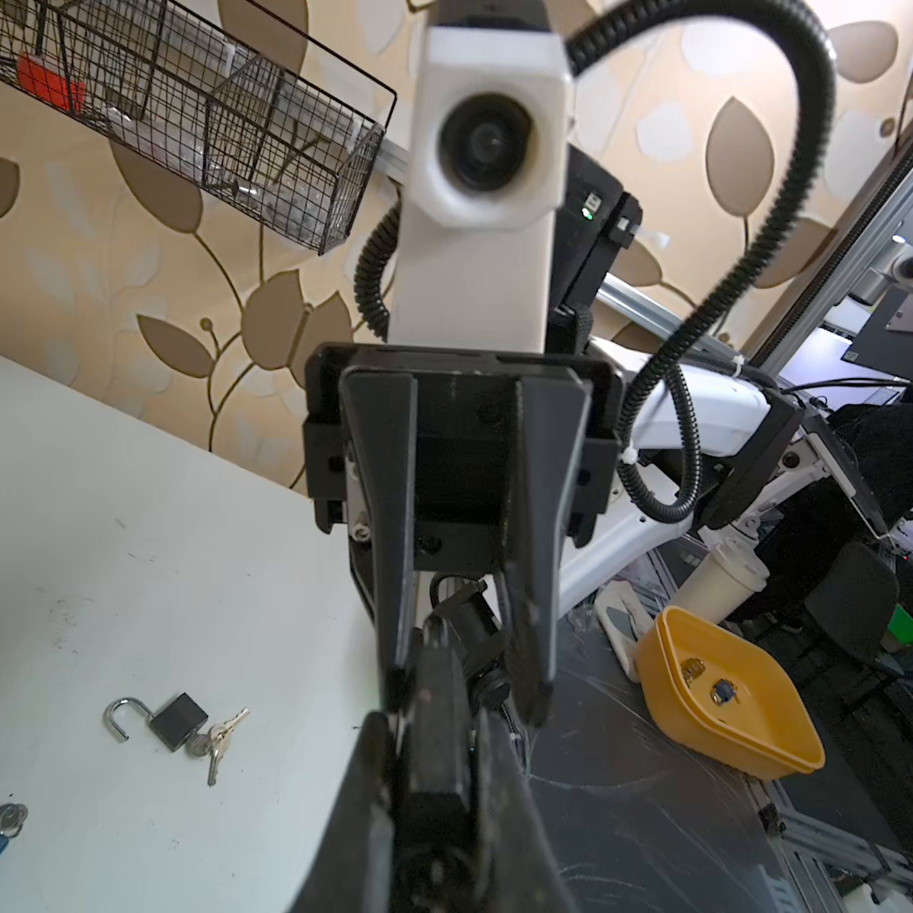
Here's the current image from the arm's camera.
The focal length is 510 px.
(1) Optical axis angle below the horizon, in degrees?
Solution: 24°.
